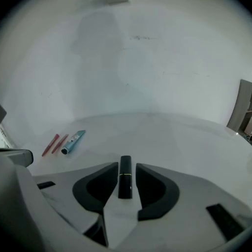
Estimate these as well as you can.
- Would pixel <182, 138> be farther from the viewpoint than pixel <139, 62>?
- No.
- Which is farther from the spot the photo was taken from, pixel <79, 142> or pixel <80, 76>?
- Pixel <80, 76>.
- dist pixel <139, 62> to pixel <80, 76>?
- 248 mm.
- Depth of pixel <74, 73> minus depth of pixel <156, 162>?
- 102 mm.
